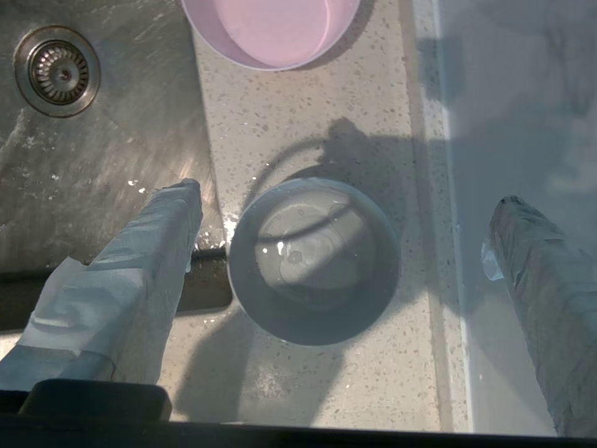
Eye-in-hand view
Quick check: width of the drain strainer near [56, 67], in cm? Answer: 11.6 centimetres
